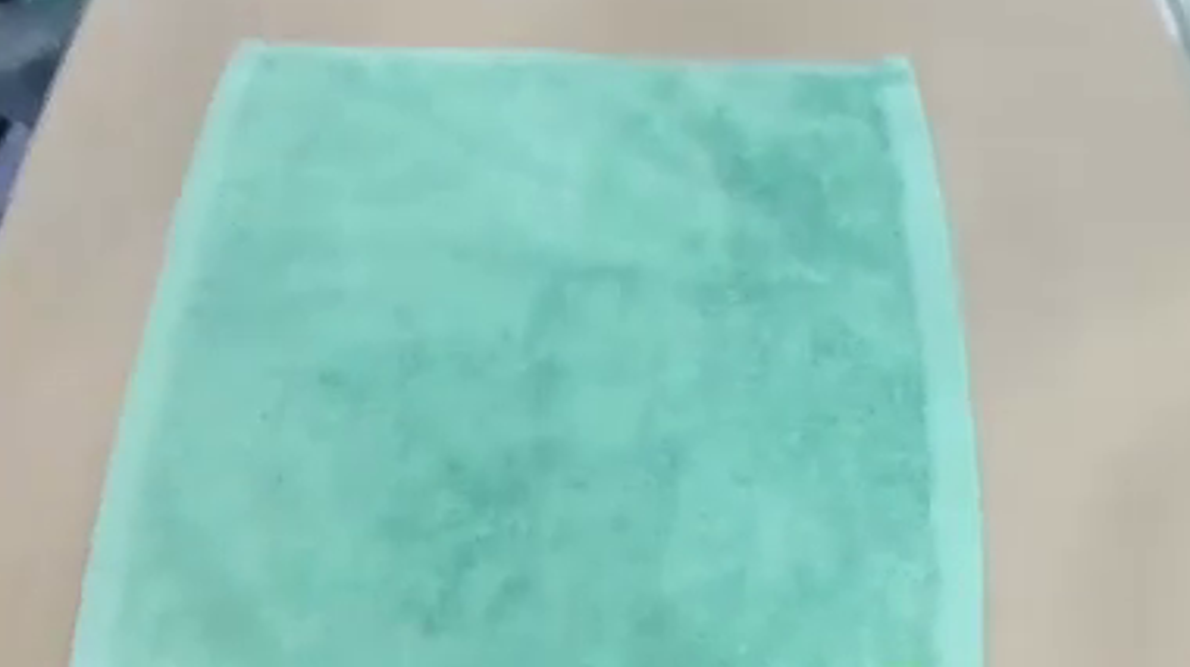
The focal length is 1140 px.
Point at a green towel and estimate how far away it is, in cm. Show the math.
Pixel: (543, 443)
Edge pixels: (128, 408), (970, 431)
Span in the image = √((970 − 128)² + (431 − 408)²) = 842 px
Real span ≈ 34.7 cm
Distance = focal length × real span / span in the image = 1140 × 34.7 / 842 = 47.0 cm
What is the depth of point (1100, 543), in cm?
42.1
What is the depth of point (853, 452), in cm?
44.0
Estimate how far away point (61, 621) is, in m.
0.411
